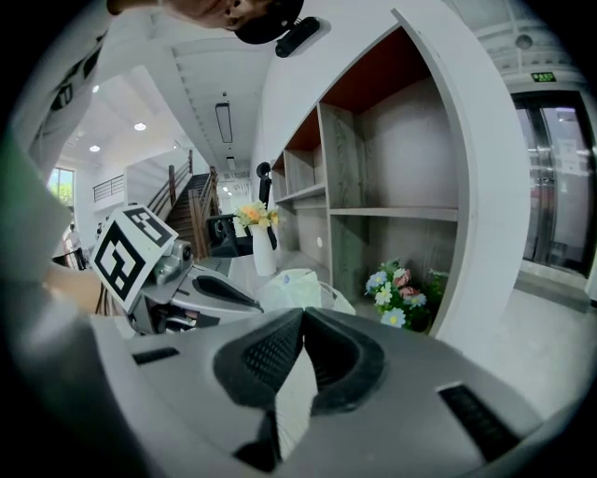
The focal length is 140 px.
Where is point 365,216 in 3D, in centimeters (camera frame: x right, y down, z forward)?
(16.9, -5.7, 35.9)

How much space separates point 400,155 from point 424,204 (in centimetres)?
11.9

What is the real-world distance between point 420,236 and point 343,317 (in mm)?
273

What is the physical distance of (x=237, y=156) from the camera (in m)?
3.687

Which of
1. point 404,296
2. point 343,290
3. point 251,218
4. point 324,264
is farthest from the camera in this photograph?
point 324,264

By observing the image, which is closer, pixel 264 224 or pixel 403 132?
pixel 403 132

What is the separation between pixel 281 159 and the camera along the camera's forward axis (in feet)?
2.151

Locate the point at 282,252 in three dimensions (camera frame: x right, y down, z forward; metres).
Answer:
(-0.131, 0.099, 0.916)

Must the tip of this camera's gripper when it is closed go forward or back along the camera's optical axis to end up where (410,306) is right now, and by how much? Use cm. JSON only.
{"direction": "forward", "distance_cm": 5.8}

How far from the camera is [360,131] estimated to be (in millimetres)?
314

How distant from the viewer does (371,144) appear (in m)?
0.303

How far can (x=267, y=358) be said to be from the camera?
0.215 feet

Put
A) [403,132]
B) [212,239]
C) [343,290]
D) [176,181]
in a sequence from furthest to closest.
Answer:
[176,181] > [212,239] > [343,290] > [403,132]

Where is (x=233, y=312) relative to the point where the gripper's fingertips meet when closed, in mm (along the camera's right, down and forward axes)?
(-64, 25, 23)

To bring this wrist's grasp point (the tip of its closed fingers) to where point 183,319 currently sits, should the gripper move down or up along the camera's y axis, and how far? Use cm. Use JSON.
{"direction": "down", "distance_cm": 3.4}

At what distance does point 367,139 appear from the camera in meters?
0.309

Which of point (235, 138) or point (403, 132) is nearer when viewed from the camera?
point (403, 132)

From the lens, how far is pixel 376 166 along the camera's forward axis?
12.16 inches

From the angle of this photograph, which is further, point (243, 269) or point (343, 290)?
point (243, 269)

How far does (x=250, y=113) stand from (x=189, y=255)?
9.777ft

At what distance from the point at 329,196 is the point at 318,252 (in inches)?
16.84

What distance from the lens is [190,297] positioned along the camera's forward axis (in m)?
0.113

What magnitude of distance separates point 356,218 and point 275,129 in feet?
4.024

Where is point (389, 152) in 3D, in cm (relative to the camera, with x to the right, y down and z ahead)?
(20.0, -19.5, 26.6)

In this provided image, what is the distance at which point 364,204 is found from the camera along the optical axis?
1.160 feet

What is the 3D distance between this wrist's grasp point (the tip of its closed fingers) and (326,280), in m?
0.460

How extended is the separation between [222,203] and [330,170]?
497.2 centimetres
